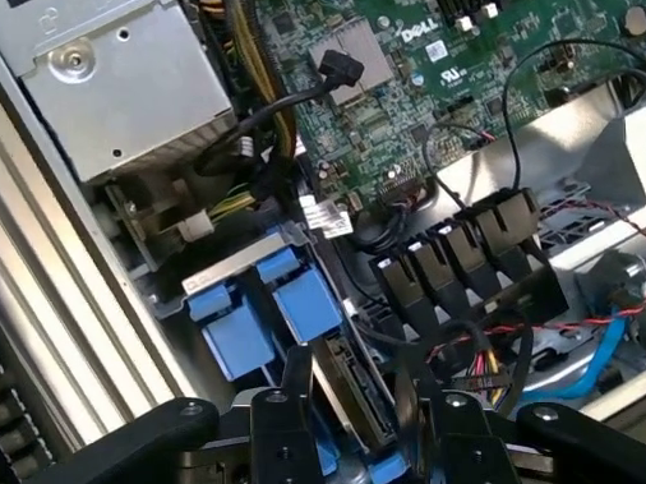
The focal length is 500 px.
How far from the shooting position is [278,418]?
0.100 m

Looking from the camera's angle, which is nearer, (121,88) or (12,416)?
(121,88)

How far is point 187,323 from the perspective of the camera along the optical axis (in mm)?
208

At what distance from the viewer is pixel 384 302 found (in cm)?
34.6

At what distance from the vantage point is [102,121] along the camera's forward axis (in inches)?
7.10

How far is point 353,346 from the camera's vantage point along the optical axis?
22.9 cm

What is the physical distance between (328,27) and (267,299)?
20.3 centimetres

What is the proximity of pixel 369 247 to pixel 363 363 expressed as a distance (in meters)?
0.124

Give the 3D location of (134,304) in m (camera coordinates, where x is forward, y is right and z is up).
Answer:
(0.188, -0.070, -0.023)

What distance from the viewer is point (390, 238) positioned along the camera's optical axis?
34.3cm

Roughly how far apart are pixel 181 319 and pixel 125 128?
0.261 feet

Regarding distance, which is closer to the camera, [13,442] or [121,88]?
[121,88]

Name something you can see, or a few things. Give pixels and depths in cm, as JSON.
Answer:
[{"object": "disk", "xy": [350, 399], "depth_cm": 22.6}, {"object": "green motherboard", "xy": [420, 27], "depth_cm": 34.0}, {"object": "blue rail", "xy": [383, 469], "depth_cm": 22.3}, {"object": "silver power supply", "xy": [101, 52], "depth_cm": 17.7}]

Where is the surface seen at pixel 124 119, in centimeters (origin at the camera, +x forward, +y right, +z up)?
(18.1, -7.3, 4.5)

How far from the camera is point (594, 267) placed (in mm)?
268

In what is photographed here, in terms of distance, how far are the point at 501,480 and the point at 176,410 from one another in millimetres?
63

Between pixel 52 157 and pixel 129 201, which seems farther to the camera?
pixel 129 201

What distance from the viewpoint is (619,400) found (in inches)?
9.00
